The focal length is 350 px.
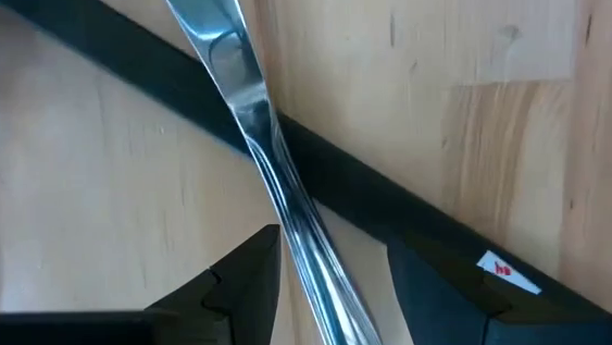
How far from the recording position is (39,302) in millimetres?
128

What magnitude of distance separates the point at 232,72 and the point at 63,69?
0.06m

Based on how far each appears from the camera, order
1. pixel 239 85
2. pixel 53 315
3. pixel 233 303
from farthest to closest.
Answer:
pixel 239 85, pixel 233 303, pixel 53 315

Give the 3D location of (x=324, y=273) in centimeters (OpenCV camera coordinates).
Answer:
(0.6, 3.6, 12.3)

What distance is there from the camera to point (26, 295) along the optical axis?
12.8 centimetres

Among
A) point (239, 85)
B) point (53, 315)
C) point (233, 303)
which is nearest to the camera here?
point (53, 315)

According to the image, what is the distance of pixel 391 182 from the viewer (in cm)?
12.0

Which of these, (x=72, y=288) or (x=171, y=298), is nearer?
(x=171, y=298)

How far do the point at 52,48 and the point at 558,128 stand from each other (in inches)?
6.69

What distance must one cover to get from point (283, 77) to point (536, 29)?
0.08 m

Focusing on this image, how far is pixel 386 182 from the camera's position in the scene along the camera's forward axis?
4.70 inches

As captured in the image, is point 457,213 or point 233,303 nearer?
point 233,303

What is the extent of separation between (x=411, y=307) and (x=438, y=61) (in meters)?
0.08

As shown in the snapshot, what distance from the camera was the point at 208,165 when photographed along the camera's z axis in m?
0.12

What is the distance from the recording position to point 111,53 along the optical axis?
104 mm

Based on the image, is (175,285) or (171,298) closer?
(171,298)

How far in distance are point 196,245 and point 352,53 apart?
0.09 metres

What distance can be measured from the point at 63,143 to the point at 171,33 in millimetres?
53

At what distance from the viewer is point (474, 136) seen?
119 mm

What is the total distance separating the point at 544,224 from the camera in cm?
12.5

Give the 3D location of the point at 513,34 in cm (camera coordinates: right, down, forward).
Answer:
(6.7, -4.5, 11.4)

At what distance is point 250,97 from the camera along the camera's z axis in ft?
0.36

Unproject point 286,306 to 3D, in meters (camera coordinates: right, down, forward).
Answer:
(-0.007, 0.050, 0.129)
